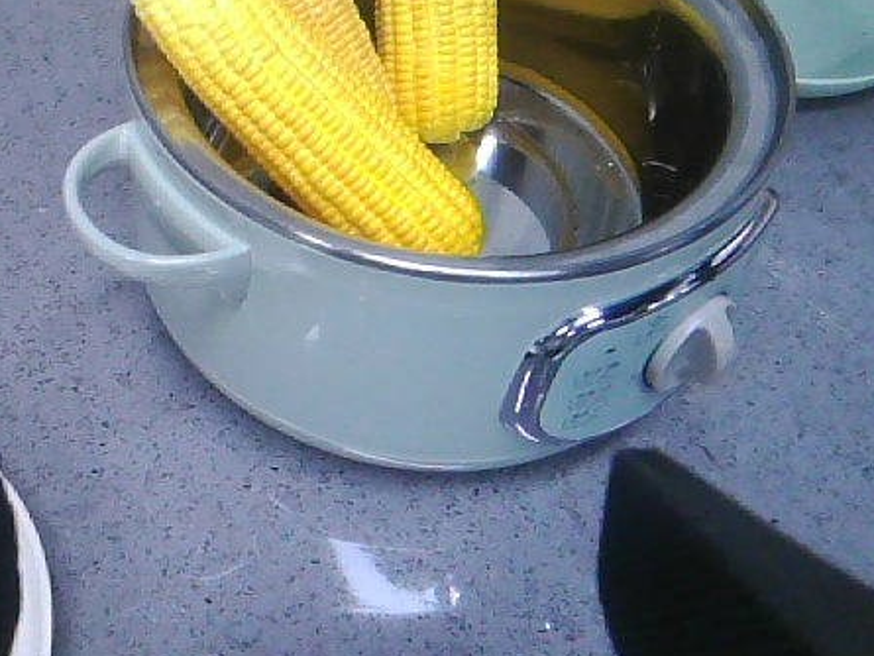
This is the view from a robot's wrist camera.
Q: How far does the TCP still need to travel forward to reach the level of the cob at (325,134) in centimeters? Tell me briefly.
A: 23.6 centimeters from the fingertips.
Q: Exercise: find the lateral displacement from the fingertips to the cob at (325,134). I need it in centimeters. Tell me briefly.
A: Around 0.9 centimeters right.
